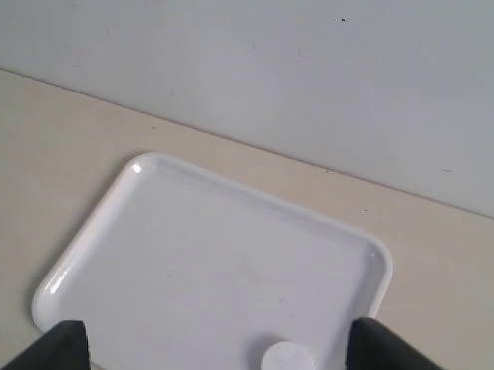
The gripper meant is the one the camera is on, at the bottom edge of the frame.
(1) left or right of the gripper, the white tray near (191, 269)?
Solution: Left.
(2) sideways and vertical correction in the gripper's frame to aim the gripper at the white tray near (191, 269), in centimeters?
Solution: Left 2 cm; down 12 cm.
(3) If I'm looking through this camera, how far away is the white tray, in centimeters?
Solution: 43 cm.
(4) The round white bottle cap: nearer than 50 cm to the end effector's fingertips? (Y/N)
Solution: Y.
